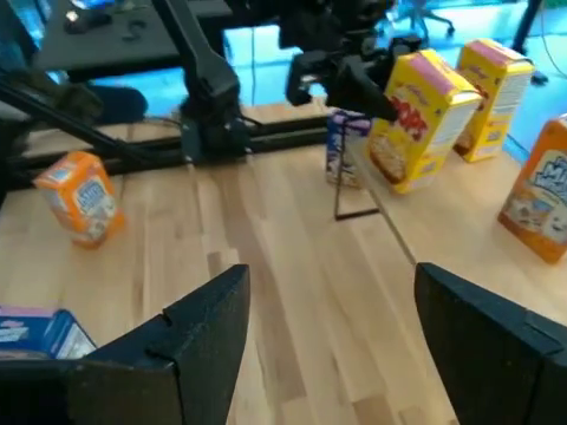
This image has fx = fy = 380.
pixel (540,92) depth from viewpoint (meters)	2.554
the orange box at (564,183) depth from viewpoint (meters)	0.316
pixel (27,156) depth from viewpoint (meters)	0.710
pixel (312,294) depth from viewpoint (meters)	0.511
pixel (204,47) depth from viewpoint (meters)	0.610
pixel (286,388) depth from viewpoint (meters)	0.424
